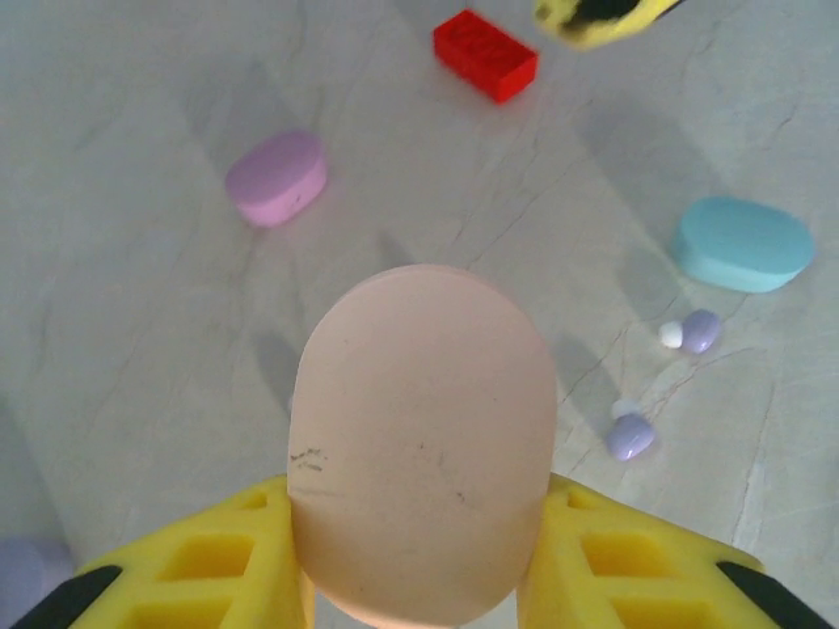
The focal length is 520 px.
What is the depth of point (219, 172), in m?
0.319
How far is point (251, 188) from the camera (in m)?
0.280
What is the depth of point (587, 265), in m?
0.271
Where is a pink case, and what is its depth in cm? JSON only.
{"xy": [281, 176], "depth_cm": 28.2}
